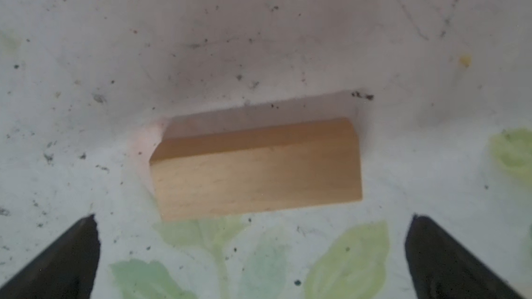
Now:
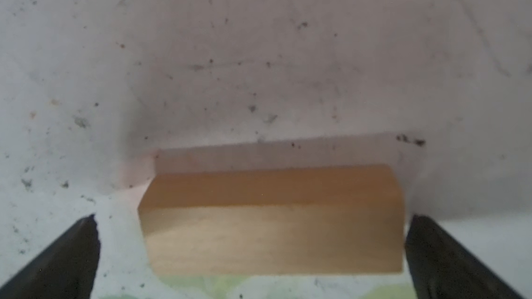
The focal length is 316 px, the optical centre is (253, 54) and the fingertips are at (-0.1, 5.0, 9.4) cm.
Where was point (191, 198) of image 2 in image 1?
[192, 150]
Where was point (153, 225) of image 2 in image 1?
[161, 174]
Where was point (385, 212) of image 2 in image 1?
[345, 147]
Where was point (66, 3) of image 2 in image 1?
out of view
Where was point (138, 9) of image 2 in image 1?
[148, 1]
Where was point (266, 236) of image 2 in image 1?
[254, 176]
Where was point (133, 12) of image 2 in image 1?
[144, 4]
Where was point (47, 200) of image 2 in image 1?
[66, 172]
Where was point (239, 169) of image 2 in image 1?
[230, 130]
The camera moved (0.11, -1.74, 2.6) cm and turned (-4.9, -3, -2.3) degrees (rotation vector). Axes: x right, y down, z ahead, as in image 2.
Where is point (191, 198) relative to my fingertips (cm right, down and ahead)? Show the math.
In image 1: (192, 150)
Lens distortion: small
Corrected for the turn = (192, 150) rotated by (4.9, 3, 2.3) degrees = (207, 118)
Parallax in y = 118 − 198 = -80 px
Pixels from centre = 118 − 54 = 64 px
Depth = (focal length × move down − pixels from centre × move ahead) ÷ parallax = (316 × (-1.74) − 64 × 2.6) ÷ (-80) = (-549.84 − 166.4) ÷ (-80) = -716.24 ÷ (-80) = 9.0 cm
Right of the camera ≈ -1.8 cm
Down from the camera ≈ 3.8 cm
Offset = (right, down, depth) − fingertips = (-1.8, 3.8, 9.0) − (-0.1, 5.0, 9.4) = (-1.7, -1.2, -0.4) cm
Would closing now pinch that exact spot? maybe
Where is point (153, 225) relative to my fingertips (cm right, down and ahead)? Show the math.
In image 1: (161, 174)
Lens distortion: small
Corrected for the turn = (161, 174) rotated by (4.9, 3, 2.3) degrees = (177, 139)
Parallax in y = 139 − 225 = -86 px
Pixels from centre = 139 − 54 = 85 px
Depth = (focal length × move down − pixels from centre × move ahead) ÷ parallax = (316 × (-1.74) − 85 × 2.6) ÷ (-86) = (-549.84 − 221) ÷ (-86) = -770.84 ÷ (-86) = 9.0 cm
Right of the camera ≈ -2.8 cm
Down from the camera ≈ 4.5 cm
Offset = (right, down, depth) − fingertips = (-2.8, 4.5, 9.0) − (-0.1, 5.0, 9.4) = (-2.7, -0.5, -0.4) cm
Would closing now pinch that exact spot? maybe
